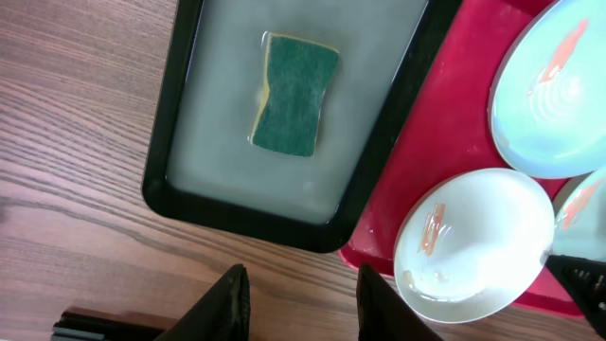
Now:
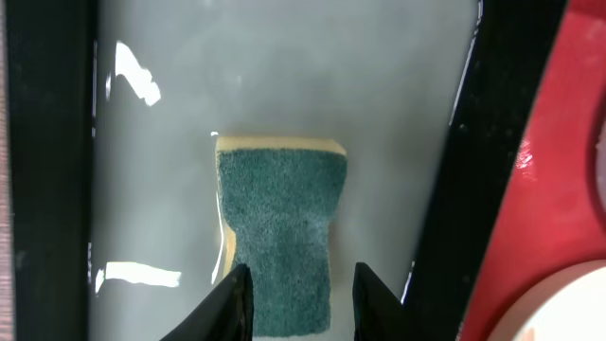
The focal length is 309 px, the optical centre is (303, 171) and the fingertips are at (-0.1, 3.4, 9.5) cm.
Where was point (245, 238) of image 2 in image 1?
[275, 91]
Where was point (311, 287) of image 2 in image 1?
[306, 128]
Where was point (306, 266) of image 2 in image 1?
[305, 115]
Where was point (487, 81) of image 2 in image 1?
[427, 28]
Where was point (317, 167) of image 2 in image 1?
[322, 56]
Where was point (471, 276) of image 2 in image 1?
[394, 137]
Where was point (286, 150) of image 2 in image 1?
[307, 42]
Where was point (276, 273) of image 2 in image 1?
[289, 112]
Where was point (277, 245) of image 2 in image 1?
[293, 96]
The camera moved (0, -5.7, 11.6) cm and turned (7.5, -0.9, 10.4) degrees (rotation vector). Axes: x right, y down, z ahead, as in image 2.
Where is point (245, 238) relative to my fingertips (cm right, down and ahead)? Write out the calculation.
Match in image 1: (275, 91)
Lens distortion: small
With the camera's turn undone = (275, 91) rotated by (-7.5, 0.9, -10.4) degrees = (270, 139)
Parallax in y = 139 - 238 = -99 px
Pixels from centre = 139 - 171 = -32 px
Depth = (focal length * move down - pixels from centre * move ahead) / parallax = (309 * (-5.7) - (-32) * 11.6) / (-99) = (-1761.3 - (-371.2)) / (-99) = -1390.1 / (-99) = 14.0 cm
Right of the camera = (x - centre x) * depth / focal length = (245 - 303) * 14.0 / 309 = -2.6 cm
Down from the camera = (y - centre y) * depth / focal length = (238 - 171) * 14.0 / 309 = 3.0 cm
From the fingertips = (right, down, depth) - fingertips = (-2.6, 3.0, 14.0) - (-0.1, 3.4, 9.5) = (-2.5, -0.4, 4.5) cm
Between the fingers? no
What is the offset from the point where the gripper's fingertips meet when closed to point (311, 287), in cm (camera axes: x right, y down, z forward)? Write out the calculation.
Match in image 1: (306, 128)
Lens distortion: small
With the camera's turn undone = (306, 128) rotated by (-7.5, 0.9, -10.4) degrees = (307, 168)
Parallax in y = 168 - 287 = -119 px
Pixels from centre = 168 - 171 = -3 px
Depth = (focal length * move down - pixels from centre * move ahead) / parallax = (309 * (-5.7) - (-3) * 11.6) / (-119) = (-1761.3 - (-34.8)) / (-119) = -1726.5 / (-119) = 14.5 cm
Right of the camera = (x - centre x) * depth / focal length = (311 - 303) * 14.5 / 309 = 0.4 cm
Down from the camera = (y - centre y) * depth / focal length = (287 - 171) * 14.5 / 309 = 5.4 cm
From the fingertips = (right, down, depth) - fingertips = (0.4, 5.4, 14.5) - (-0.1, 3.4, 9.5) = (0.5, 2.0, 5.0) cm
Between the fingers? no
